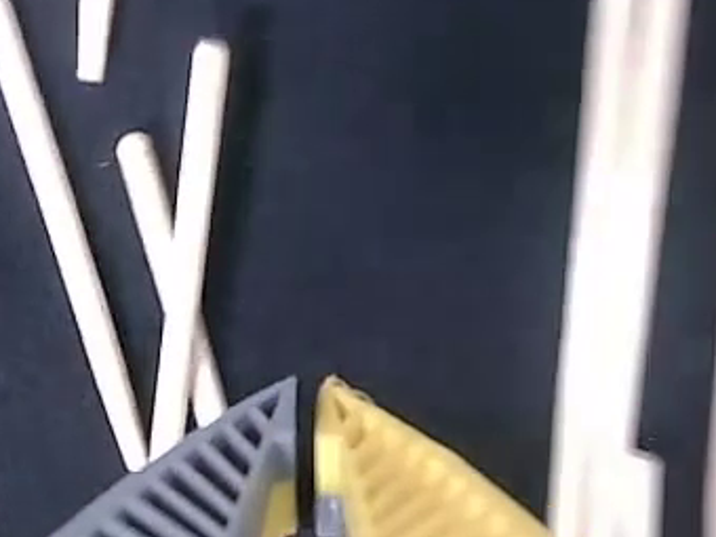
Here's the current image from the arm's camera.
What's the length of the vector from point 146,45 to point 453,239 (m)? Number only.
0.062
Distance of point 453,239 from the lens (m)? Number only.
0.169
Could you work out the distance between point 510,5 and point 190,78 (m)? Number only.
0.054
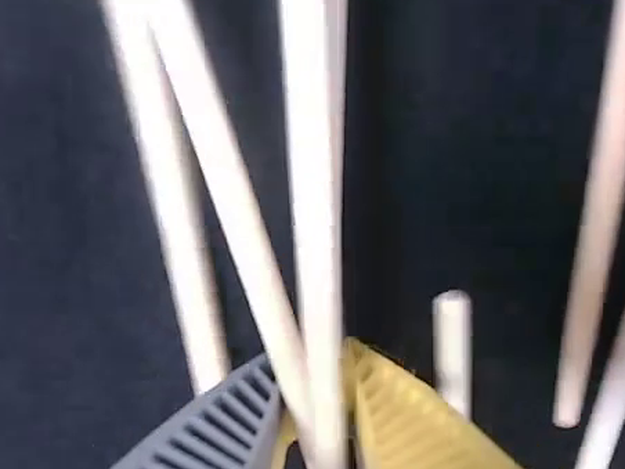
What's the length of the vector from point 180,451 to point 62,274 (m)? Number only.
0.045
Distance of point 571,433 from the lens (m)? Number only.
0.127
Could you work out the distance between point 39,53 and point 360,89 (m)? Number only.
0.054
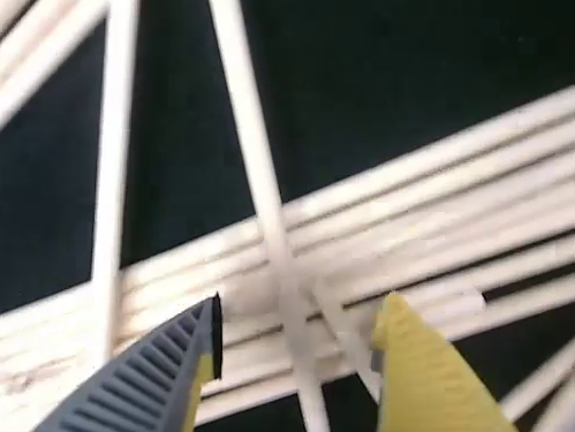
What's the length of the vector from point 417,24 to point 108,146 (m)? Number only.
0.073
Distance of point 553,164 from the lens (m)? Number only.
0.131
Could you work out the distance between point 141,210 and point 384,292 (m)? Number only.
0.066
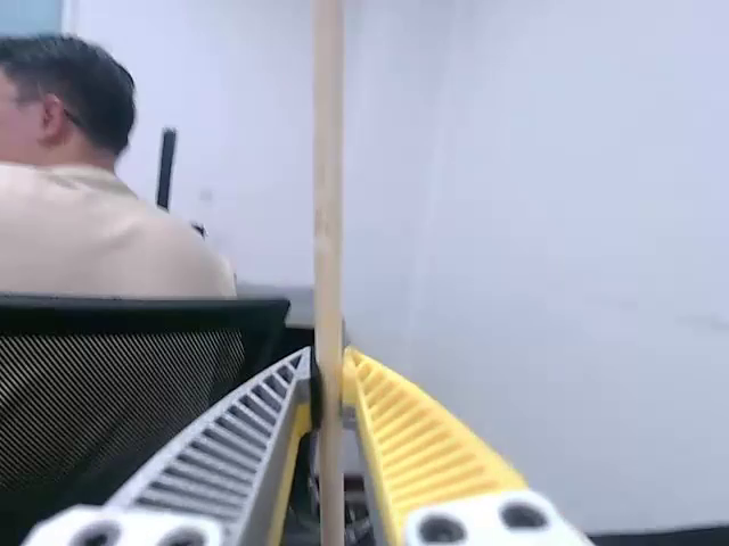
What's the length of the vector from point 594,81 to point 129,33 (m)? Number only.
1.763
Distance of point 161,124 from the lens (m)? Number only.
2.016
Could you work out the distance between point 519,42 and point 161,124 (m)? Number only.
1.453
